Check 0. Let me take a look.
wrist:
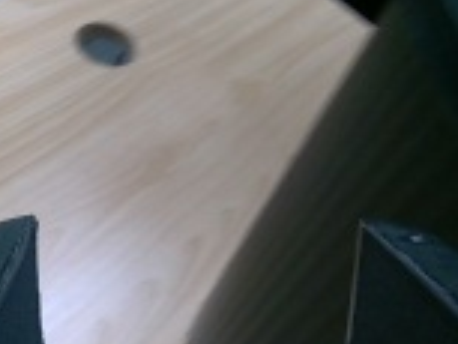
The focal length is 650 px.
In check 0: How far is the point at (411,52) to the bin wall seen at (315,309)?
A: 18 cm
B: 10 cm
B
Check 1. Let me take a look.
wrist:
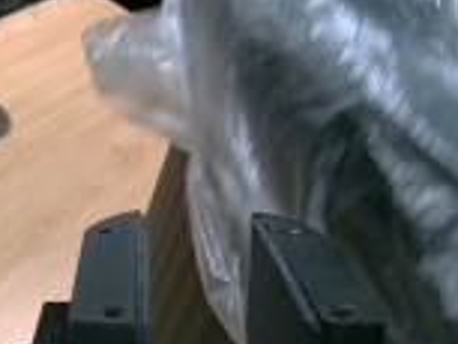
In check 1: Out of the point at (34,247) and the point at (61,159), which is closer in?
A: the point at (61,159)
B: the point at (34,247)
B
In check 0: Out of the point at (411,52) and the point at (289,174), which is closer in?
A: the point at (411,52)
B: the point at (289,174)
A
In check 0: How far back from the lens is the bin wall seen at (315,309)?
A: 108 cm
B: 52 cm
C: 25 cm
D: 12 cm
C
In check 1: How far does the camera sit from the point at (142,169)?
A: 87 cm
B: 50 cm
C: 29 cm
B
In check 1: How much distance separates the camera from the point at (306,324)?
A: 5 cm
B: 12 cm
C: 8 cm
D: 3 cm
C
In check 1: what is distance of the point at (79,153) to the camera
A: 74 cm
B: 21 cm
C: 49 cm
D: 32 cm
C
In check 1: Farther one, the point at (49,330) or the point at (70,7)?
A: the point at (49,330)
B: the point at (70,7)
B
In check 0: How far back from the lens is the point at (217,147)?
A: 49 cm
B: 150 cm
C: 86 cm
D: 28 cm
A
